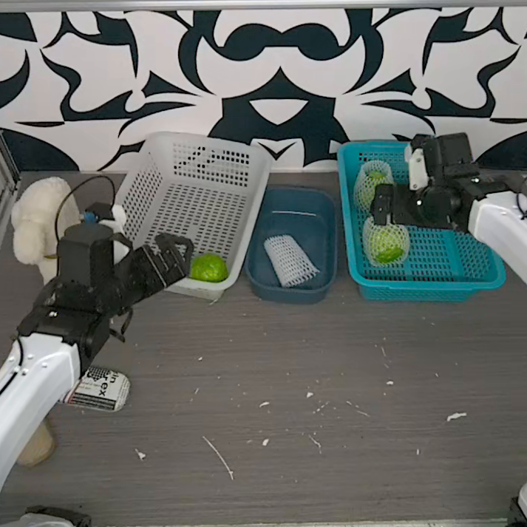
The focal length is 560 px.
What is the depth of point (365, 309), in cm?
102.2
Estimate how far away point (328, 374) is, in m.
0.942
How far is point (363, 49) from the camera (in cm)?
104.7
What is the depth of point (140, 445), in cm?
86.9
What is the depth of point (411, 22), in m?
1.006
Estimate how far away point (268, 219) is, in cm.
114.6
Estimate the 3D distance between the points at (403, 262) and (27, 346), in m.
0.722
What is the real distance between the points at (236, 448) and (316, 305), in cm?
29.1
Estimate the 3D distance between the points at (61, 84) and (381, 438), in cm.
87.2
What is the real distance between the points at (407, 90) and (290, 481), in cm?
76.2
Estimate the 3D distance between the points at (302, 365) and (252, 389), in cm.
9.7
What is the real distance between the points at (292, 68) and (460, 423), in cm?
69.5
